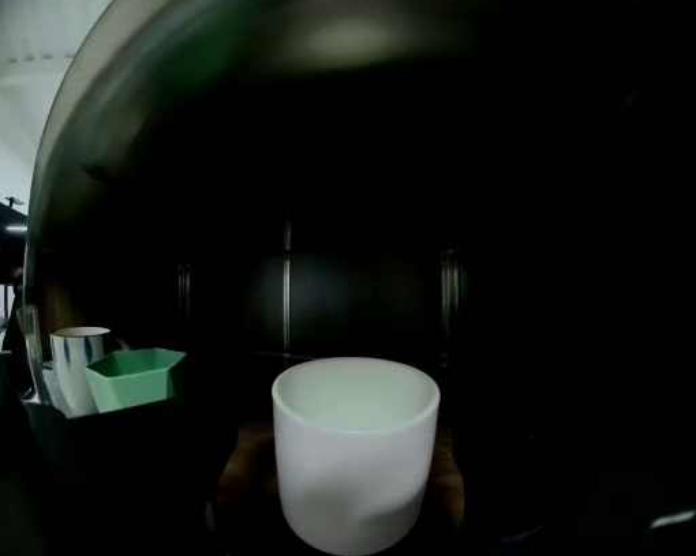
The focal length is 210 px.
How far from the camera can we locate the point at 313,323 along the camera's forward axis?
1.473ft

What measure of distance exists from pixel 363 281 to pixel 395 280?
0.067m

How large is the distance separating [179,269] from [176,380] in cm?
60.9

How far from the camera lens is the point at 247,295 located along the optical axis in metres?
0.491

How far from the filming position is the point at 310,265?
0.466 meters

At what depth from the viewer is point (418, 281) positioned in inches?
16.47

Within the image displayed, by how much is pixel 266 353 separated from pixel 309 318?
14.2 cm

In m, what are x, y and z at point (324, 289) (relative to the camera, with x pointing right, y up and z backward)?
(-0.053, -0.026, -0.454)

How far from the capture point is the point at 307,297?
1.507 feet

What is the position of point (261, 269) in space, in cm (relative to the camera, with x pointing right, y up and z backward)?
(-21.5, 2.4, -49.0)

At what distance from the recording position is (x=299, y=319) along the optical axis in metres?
0.456

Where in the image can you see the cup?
(356,461)

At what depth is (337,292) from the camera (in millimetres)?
448

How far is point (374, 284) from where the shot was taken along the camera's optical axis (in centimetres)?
43.4
